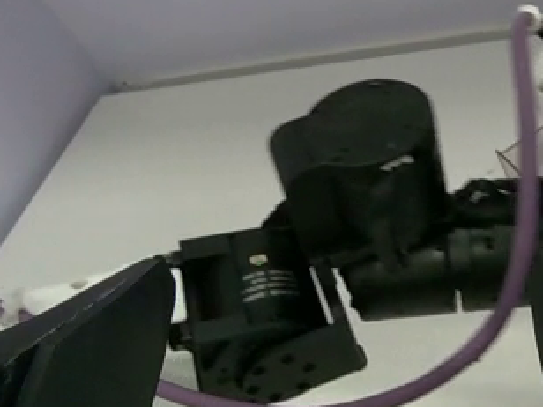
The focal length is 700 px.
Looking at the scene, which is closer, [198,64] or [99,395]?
[99,395]

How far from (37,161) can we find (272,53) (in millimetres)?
375

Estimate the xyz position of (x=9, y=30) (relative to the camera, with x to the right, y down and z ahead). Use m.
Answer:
(-0.359, -0.241, 1.018)

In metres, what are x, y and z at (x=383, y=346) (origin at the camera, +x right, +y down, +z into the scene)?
(0.091, 0.116, 0.562)

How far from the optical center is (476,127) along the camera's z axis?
66.2cm

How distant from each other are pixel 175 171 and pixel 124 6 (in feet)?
0.915

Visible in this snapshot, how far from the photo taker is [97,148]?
98.2 centimetres

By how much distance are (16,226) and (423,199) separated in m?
0.781

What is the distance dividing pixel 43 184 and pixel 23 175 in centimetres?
5.5

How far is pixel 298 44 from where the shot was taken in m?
0.919

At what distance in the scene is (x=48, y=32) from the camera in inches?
42.06

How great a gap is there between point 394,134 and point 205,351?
4.61 inches

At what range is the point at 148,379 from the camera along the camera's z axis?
13.9cm

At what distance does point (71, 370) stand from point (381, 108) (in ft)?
0.657

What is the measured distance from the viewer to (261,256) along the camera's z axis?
12.12 inches

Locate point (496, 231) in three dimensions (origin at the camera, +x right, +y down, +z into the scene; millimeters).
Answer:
(98, 12, 294)

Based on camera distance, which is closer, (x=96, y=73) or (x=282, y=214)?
(x=282, y=214)

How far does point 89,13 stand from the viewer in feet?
3.360

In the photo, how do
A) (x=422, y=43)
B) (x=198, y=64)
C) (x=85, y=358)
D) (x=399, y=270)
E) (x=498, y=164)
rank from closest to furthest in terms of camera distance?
(x=85, y=358)
(x=399, y=270)
(x=498, y=164)
(x=422, y=43)
(x=198, y=64)

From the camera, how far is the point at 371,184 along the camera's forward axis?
0.269 metres

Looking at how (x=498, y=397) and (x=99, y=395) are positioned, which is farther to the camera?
(x=498, y=397)

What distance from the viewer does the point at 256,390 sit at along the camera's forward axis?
1.025ft

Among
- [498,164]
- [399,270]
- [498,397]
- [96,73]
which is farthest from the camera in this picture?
[96,73]
